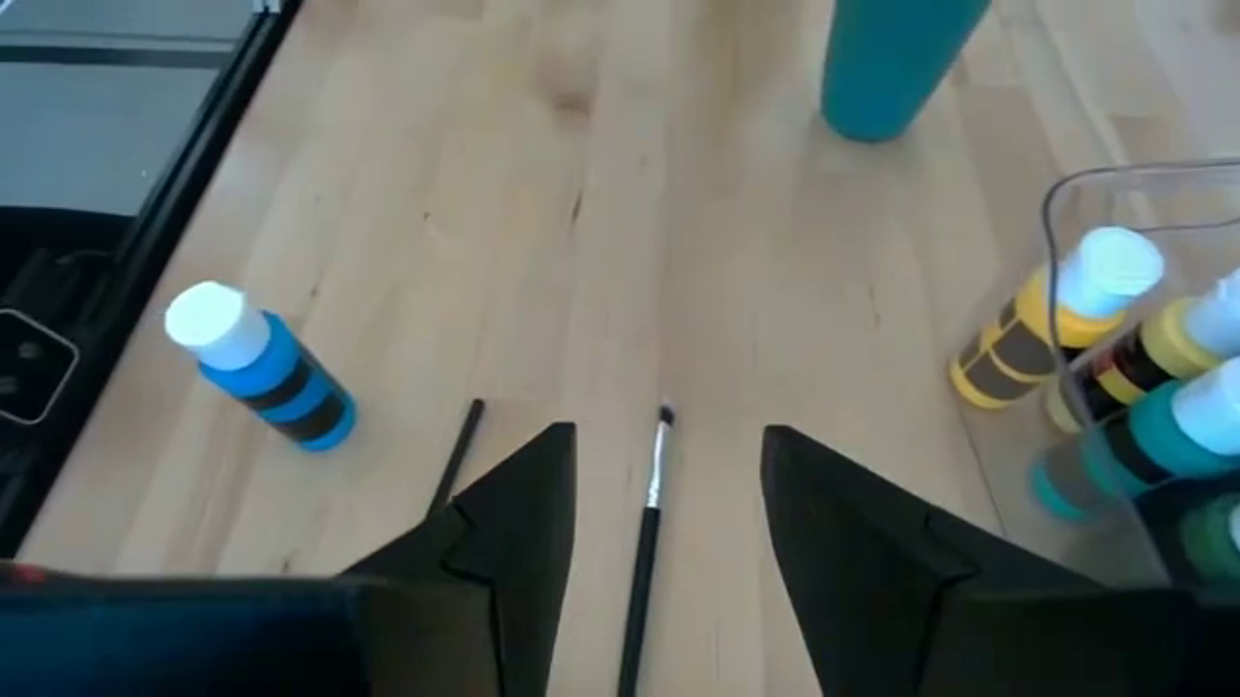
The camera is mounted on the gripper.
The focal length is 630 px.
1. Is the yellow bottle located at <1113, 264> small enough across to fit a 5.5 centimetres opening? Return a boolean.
true
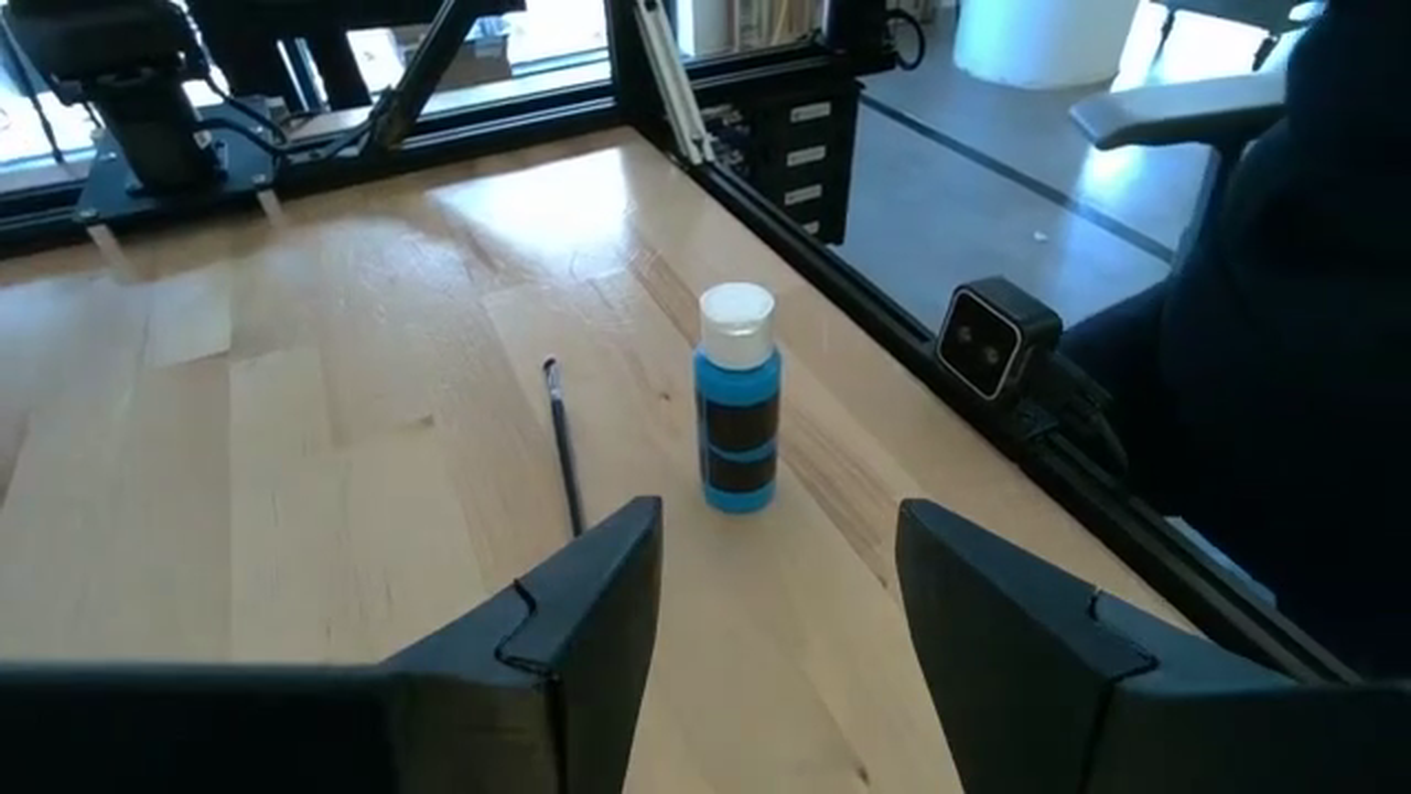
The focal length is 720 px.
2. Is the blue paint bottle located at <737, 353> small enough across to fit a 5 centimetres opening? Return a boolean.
true
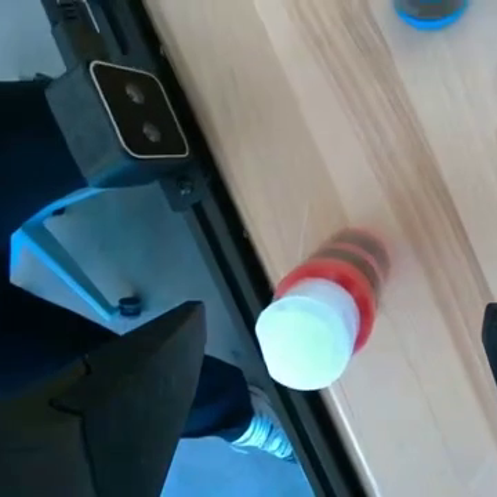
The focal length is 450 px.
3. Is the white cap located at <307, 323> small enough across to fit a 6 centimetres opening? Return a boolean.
true
